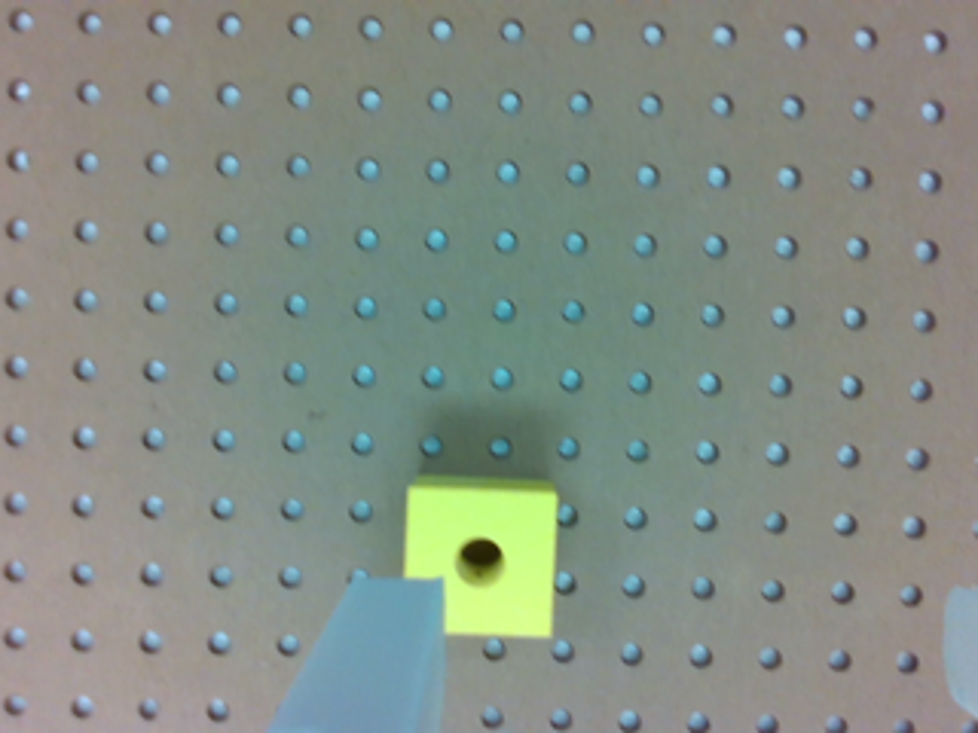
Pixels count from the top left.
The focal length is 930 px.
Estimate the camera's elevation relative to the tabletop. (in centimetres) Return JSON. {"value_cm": 34.4}
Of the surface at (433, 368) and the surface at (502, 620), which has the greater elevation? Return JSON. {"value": "surface at (502, 620)"}
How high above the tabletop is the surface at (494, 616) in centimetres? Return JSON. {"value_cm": 3.1}
